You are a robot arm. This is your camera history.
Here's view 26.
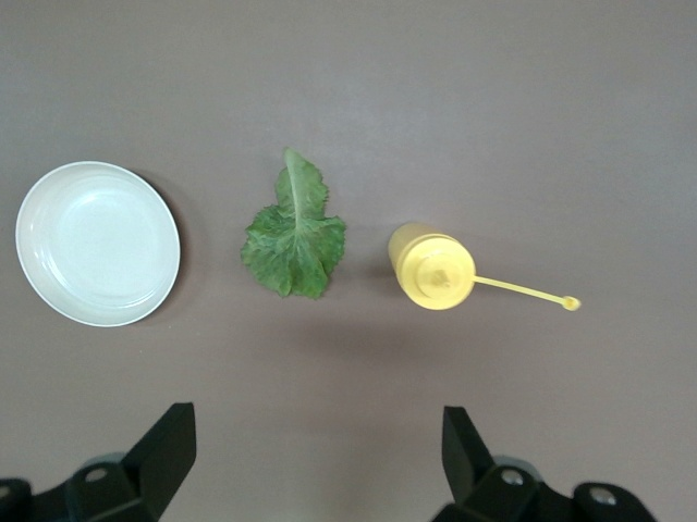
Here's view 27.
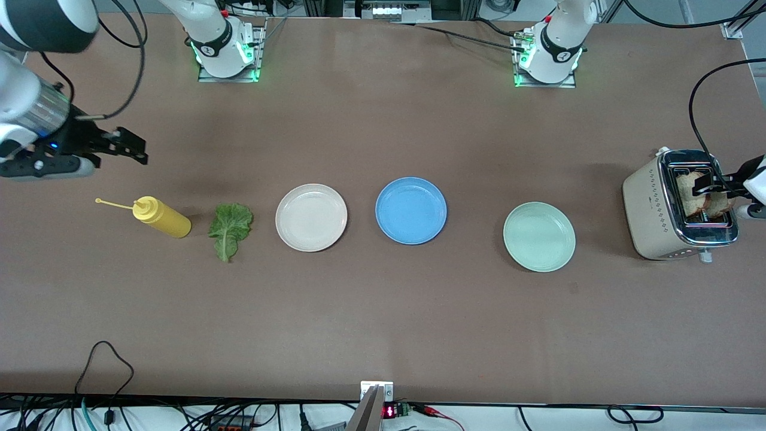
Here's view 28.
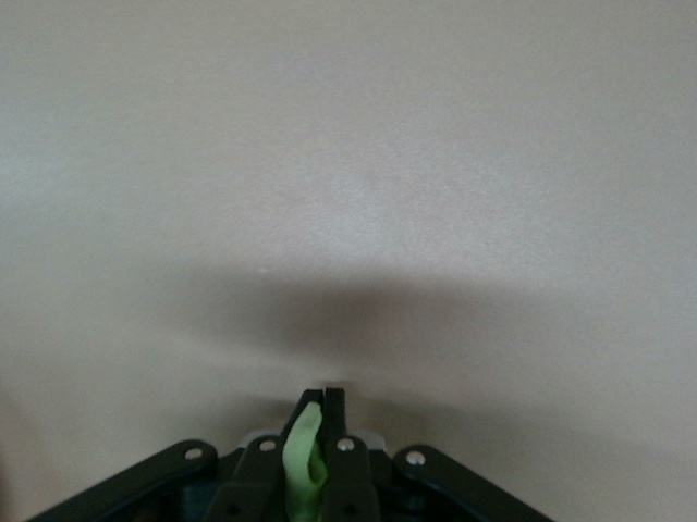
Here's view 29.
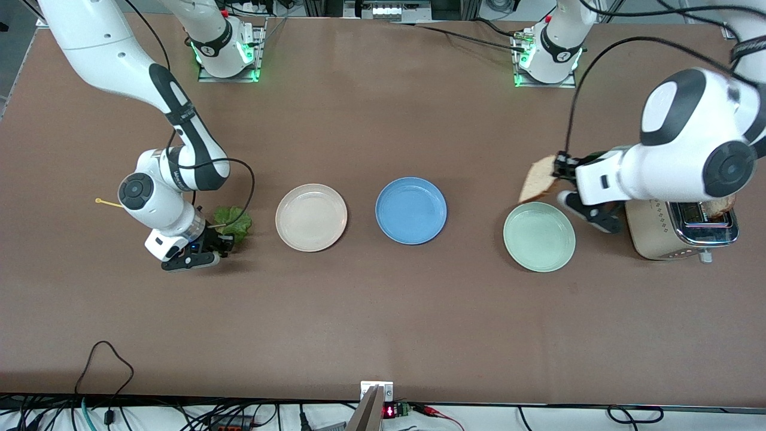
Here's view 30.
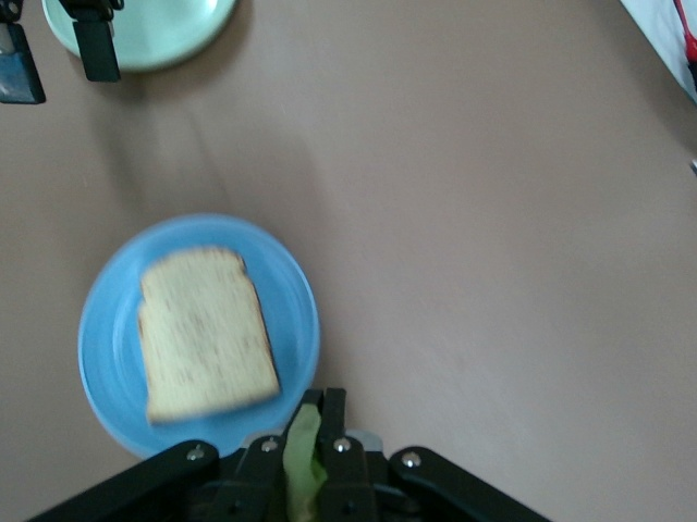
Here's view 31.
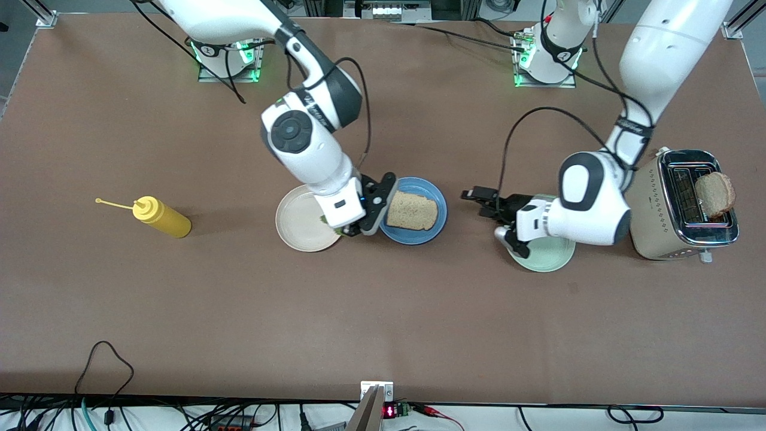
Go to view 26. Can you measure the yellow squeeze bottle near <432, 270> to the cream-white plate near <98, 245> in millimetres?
415 millimetres

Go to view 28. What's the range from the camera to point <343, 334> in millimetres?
179 millimetres

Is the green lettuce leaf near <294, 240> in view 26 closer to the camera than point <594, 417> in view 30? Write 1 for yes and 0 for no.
0

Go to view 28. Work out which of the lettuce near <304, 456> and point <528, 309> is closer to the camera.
the lettuce near <304, 456>

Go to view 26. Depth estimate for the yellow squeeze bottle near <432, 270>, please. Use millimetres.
343 millimetres

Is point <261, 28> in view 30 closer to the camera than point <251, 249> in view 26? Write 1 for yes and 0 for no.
1

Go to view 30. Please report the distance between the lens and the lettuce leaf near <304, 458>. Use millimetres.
115 millimetres

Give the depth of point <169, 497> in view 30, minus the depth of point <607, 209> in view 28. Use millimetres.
-75 millimetres

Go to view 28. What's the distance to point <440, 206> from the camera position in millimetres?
176 millimetres

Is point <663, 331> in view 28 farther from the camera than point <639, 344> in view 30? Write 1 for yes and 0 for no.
0

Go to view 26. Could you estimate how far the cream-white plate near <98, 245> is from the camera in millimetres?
514 millimetres

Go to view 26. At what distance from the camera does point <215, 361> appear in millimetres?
543 millimetres

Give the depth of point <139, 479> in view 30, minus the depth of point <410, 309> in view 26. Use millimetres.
-422 millimetres

